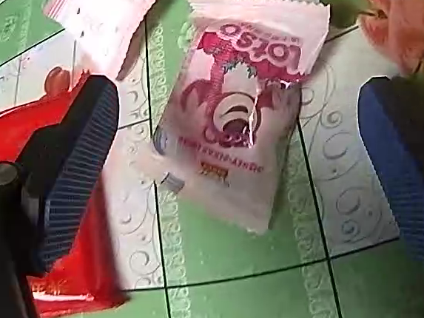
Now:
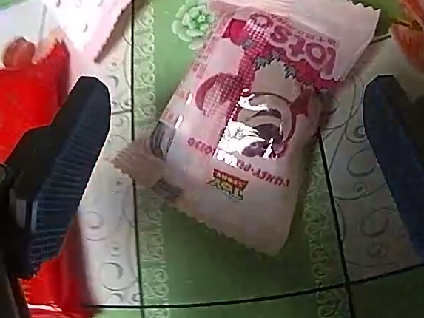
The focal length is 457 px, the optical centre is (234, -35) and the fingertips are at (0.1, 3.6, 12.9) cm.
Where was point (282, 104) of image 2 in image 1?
[247, 100]
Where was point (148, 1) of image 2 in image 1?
[157, 22]
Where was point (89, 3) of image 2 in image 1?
[107, 30]
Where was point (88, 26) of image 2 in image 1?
[108, 51]
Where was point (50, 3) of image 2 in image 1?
[76, 34]
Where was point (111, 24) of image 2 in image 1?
[126, 46]
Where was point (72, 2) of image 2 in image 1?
[93, 31]
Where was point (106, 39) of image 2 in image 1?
[123, 60]
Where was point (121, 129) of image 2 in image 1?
[142, 136]
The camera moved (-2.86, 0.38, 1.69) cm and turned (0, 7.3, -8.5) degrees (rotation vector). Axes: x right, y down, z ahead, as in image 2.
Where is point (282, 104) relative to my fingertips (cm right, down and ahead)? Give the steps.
In image 1: (247, 100)
Lens distortion: small
Corrected for the turn = (247, 100) rotated by (0, -7.3, 8.5) degrees = (169, 97)
Shift in x = 169 - 282 = -113 px
Pixels from centre = 169 - 234 = -65 px
Depth = (focal length * move right - pixels from centre * move ahead) / shift = (457 * (-2.86) - (-65) * 1.69) / (-113) = (-1307.02 - (-109.85)) / (-113) = -1197.17 / (-113) = 10.6 cm
Right of the camera = (x - centre x) * depth / focal length = (282 - 234) * 10.6 / 457 = 1.1 cm
Down from the camera = (y - centre y) * depth / focal length = (104 - (-35)) * 10.6 / 457 = 3.2 cm
From the fingertips = (right, down, depth) - fingertips = (1.1, 3.2, 10.6) - (0.1, 3.6, 12.9) = (1.0, -0.4, -2.3) cm
If I closed now, would that point be between the fingertips? yes
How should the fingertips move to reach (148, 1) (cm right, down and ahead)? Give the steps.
In image 1: (157, 22)
Lens distortion: small
Corrected for the turn = (157, 22) rotated by (0, -7.3, 8.5) degrees = (88, 7)
Shift in x = 88 - 148 = -60 px
Pixels from centre = 88 - 234 = -146 px
Depth = (focal length * move right - pixels from centre * move ahead) / shift = (457 * (-2.86) - (-146) * 1.69) / (-60) = (-1307.02 - (-246.74)) / (-60) = -1060.28 / (-60) = 17.7 cm
Right of the camera = (x - centre x) * depth / focal length = (148 - 234) * 17.7 / 457 = -3.3 cm
Down from the camera = (y - centre y) * depth / focal length = (1 - (-35)) * 17.7 / 457 = 1.4 cm
From the fingertips = (right, down, depth) - fingertips = (-3.3, 1.4, 17.7) - (0.1, 3.6, 12.9) = (-3.4, -2.2, 4.8) cm
If I closed now, would that point be between the fingertips? no
